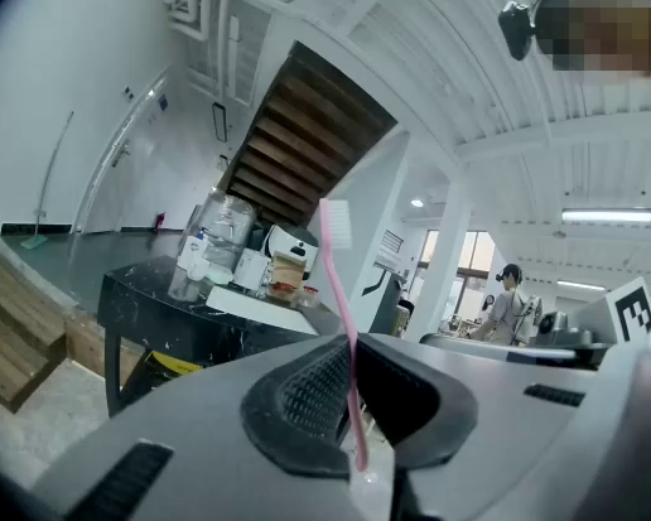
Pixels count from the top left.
Input: need distance the point at (324,167) to the point at (389,125)
[a] 0.90 m
[b] 1.43 m
[c] 2.27 m
[d] 3.61 m
Output: [a]
Input: Depth to the point at (231,303), please.
[a] 0.41 m
[b] 0.68 m
[c] 0.24 m
[d] 1.14 m
Output: [b]
Input: I want to know how far the point at (389,125) is from the camera.
[a] 1.66 m
[b] 0.79 m
Output: [a]
Input: Between the point at (247,165) and the point at (231,303), what's the distance?
[a] 0.73 m
[b] 1.61 m
[c] 1.08 m
[d] 2.40 m
Output: [d]
